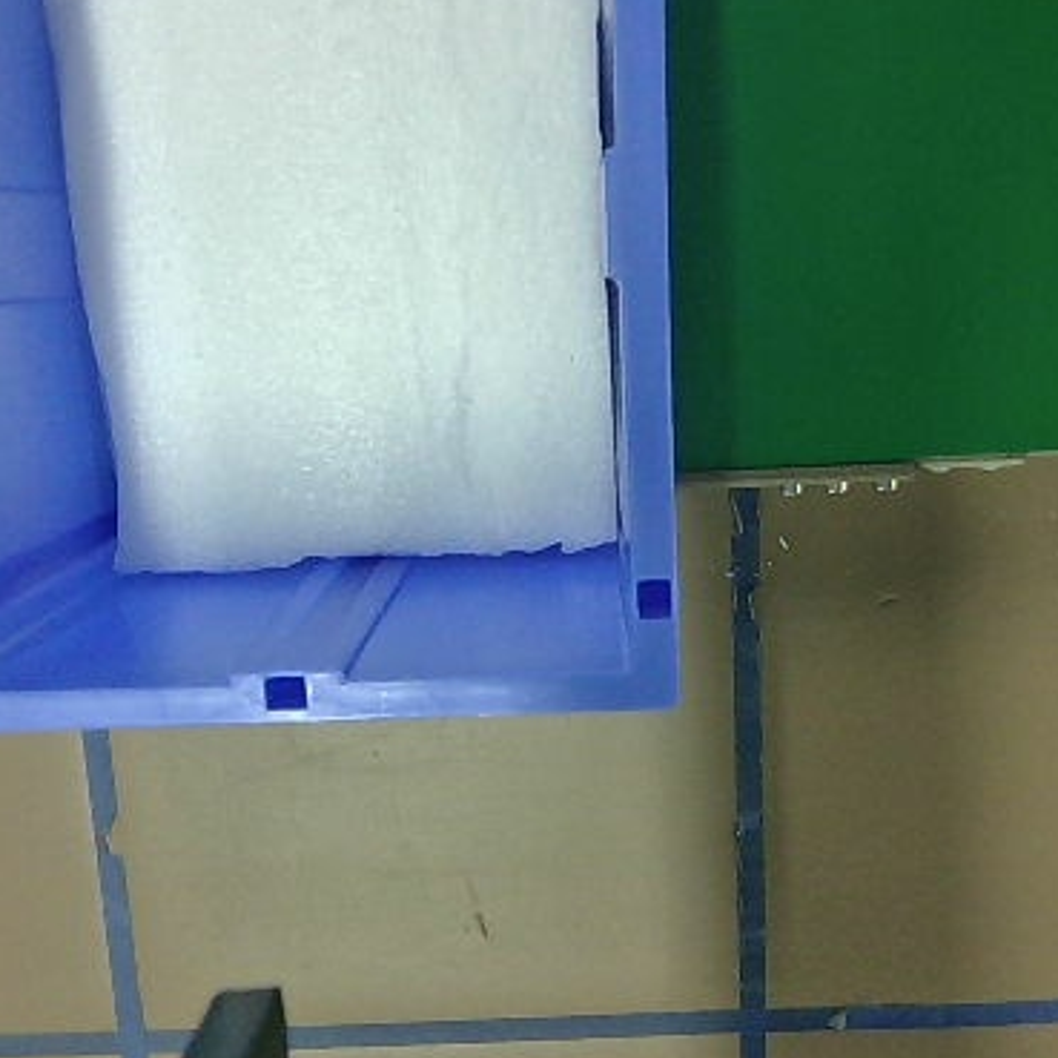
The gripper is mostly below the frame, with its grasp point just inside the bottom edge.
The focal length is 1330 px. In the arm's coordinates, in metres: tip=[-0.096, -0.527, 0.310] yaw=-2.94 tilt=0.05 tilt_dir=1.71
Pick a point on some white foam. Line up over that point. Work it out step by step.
White foam: at (325, 53)
Going straight down, the gripper lands at: (634, 649)
Offset right in the image ≈ -0.088 m
Offset up in the image ≈ 0.165 m
Image right, in the arm's axes = (cos(yaw), sin(yaw)) = (cos(-2.94), sin(-2.94)) = (-0.980, -0.200)
Image up, in the arm's axes = (-sin(yaw), cos(yaw)) = (0.200, -0.980)
Move = offset right × image right + offset up × image up = -0.088 × (-0.980, -0.200) + 0.165 × (0.200, -0.980) = (0.119, -0.144) m
New position = tip + move = (-0.096, -0.527) + (0.119, -0.144) = (0.023, -0.671) m
Length of the move = √(0.119² + (-0.144)²) = 0.187 m
Lined up before moving (within 0.02 m)? 0.187 ≥ 0.02, so no
